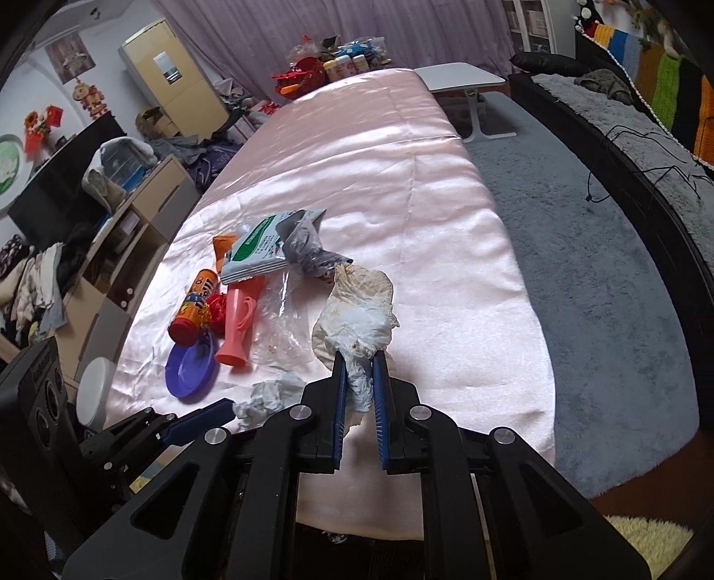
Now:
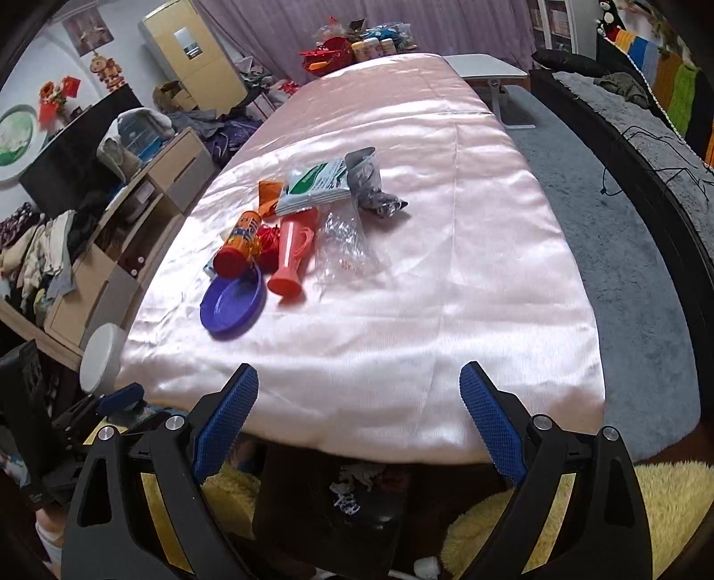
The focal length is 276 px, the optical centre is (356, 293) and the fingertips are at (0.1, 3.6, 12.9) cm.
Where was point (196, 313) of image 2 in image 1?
[163, 373]
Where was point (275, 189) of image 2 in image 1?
[227, 246]
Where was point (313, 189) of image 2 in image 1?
[256, 253]
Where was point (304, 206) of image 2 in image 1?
[245, 276]
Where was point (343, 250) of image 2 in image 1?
[282, 324]
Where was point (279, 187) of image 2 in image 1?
[230, 245]
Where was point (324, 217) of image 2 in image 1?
[265, 286]
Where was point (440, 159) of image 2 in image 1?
[393, 202]
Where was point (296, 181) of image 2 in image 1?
[240, 243]
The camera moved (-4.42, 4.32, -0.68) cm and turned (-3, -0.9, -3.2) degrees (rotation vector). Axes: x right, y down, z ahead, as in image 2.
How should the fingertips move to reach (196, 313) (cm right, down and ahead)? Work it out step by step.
Match in image 1: (163, 373)
Lens distortion: too large to triangulate
Estimated depth: about 26.1 cm
Right of the camera: about -17.3 cm
Down from the camera: about 2.1 cm
From the fingertips = (right, down, depth) - fingertips = (-17.3, 2.1, 26.1) - (0.1, 3.6, 12.9) = (-17.4, -1.5, 13.2) cm
Would closing now pinch that exact spot? no
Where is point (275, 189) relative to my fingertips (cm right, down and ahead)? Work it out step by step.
Match in image 1: (227, 246)
Lens distortion: too large to triangulate
Estimated depth: about 29.4 cm
Right of the camera: about -9.4 cm
Down from the camera: about -12.1 cm
From the fingertips = (right, down, depth) - fingertips = (-9.4, -12.1, 29.4) - (0.1, 3.6, 12.9) = (-9.5, -15.7, 16.5) cm
Would closing now pinch that exact spot? no
